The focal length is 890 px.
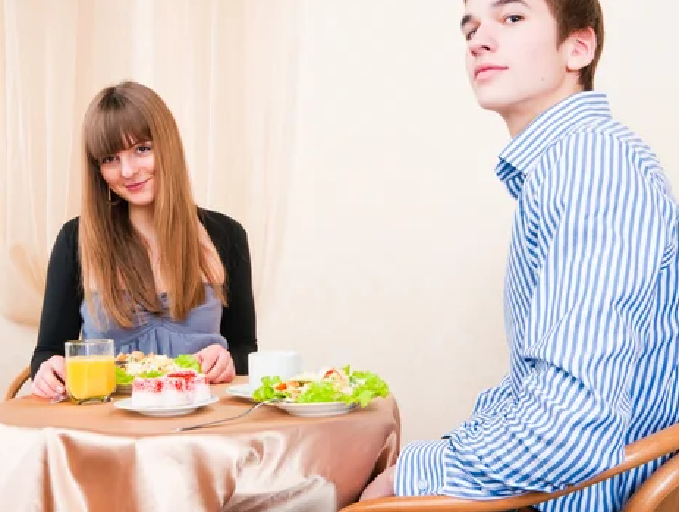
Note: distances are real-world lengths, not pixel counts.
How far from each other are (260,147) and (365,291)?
2.32 feet

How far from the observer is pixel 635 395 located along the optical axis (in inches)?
48.1

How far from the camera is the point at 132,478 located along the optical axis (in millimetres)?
1402

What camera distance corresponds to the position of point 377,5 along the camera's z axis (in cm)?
334

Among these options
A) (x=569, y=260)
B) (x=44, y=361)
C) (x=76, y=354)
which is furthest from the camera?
(x=44, y=361)

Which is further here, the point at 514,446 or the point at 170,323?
the point at 170,323

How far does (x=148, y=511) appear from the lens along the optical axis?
1.40 metres

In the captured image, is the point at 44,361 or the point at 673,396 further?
the point at 44,361

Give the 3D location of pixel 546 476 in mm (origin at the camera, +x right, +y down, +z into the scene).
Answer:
(250, 266, 1089)

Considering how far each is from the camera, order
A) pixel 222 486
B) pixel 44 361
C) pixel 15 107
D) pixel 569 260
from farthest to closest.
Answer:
pixel 15 107
pixel 44 361
pixel 222 486
pixel 569 260

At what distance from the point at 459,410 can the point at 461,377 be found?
0.11 metres

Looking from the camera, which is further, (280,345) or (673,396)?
(280,345)

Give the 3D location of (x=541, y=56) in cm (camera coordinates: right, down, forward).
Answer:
(31, -31, 137)

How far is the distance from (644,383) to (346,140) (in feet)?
7.67

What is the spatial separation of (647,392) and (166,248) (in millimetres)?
1486

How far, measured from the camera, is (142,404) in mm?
1607

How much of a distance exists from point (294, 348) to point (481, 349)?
0.80m

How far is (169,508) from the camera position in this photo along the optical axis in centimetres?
139

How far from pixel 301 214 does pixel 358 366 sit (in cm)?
63

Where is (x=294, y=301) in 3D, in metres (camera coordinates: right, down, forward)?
(-0.18, 0.18, 3.55)

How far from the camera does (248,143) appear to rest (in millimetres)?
3539

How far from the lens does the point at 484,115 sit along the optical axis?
3096 mm

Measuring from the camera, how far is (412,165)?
330cm
